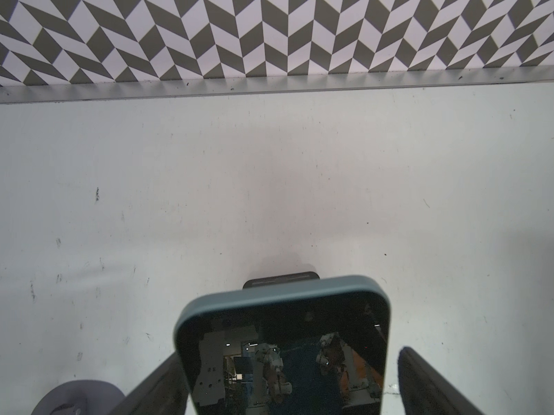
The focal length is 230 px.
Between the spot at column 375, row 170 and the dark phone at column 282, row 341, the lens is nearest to the dark phone at column 282, row 341.
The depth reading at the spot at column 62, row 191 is 9.7 inches.
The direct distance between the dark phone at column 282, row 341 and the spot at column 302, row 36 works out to 10.9 inches.
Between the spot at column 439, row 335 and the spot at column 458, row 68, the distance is 12.1 inches.
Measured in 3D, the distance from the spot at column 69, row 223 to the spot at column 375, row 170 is 12.2 inches.
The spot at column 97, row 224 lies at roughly 9.3 inches from the camera.
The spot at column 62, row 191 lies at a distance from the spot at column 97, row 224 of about 2.0 inches.
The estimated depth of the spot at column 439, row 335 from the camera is 7.7 inches.
